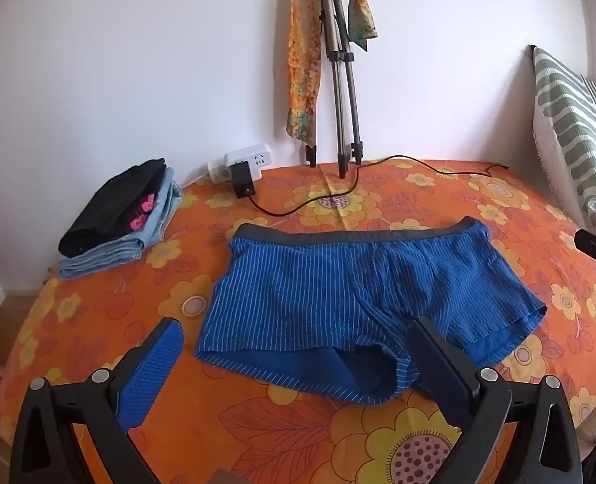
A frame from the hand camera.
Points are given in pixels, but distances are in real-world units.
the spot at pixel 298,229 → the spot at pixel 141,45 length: 0.520 m.
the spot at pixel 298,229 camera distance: 0.397 m.
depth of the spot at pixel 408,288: 0.277 m.
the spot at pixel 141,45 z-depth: 0.372 m.
